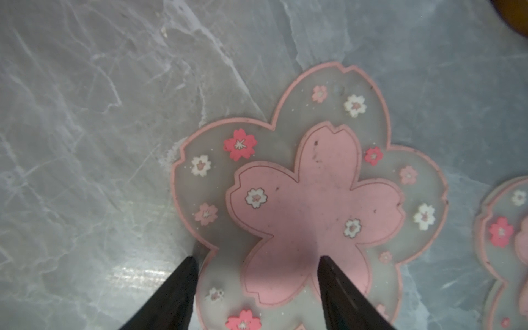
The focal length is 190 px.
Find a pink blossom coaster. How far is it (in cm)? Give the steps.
Location: (296, 189)
Edge pixels: (187, 228), (442, 174)
Span in the image = √((442 - 187)² + (228 - 174)²) = 261 px
Physical span ≈ 14.9 cm
Distance from the camera = focal length · physical span / span in the image = 190 · 14.9 / 261 = 10.8 cm
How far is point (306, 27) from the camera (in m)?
0.094
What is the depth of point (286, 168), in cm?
9.8
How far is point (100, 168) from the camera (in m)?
0.088
